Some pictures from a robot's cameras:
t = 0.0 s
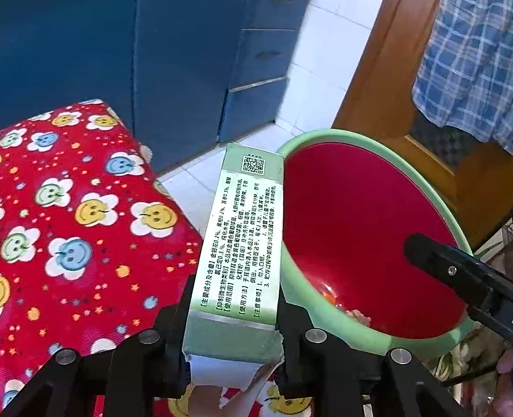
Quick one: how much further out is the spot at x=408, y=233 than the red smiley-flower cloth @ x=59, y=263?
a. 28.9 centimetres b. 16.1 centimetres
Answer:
b. 16.1 centimetres
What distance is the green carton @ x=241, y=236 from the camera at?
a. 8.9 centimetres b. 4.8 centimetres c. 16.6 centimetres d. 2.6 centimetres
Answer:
a. 8.9 centimetres
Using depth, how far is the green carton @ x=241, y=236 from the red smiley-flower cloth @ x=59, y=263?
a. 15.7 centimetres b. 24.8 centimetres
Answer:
a. 15.7 centimetres
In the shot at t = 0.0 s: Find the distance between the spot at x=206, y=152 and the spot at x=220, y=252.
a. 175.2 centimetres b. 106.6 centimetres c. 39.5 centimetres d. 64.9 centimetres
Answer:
b. 106.6 centimetres
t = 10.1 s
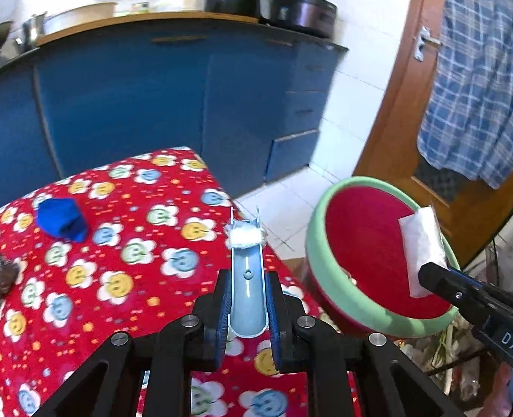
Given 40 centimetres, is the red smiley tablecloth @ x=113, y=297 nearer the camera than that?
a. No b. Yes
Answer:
b. Yes
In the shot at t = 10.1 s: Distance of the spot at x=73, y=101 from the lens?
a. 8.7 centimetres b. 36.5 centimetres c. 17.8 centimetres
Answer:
b. 36.5 centimetres
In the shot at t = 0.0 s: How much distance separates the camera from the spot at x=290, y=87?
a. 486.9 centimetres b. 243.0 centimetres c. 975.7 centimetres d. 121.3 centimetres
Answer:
d. 121.3 centimetres
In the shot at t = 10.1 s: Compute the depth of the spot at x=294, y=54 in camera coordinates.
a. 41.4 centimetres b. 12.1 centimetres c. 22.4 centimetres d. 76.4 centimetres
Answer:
d. 76.4 centimetres
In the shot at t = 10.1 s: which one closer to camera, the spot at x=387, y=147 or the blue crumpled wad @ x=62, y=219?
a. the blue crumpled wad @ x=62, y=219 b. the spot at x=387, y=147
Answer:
a. the blue crumpled wad @ x=62, y=219
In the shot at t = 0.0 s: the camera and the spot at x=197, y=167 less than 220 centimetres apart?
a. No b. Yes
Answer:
b. Yes
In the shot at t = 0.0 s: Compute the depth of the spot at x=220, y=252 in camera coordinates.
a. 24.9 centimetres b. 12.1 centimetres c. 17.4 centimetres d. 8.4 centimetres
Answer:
d. 8.4 centimetres
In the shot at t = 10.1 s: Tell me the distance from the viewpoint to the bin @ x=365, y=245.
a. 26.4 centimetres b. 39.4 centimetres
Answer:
b. 39.4 centimetres
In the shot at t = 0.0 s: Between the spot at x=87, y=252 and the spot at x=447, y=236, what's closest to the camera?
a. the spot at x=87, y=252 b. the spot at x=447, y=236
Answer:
a. the spot at x=87, y=252
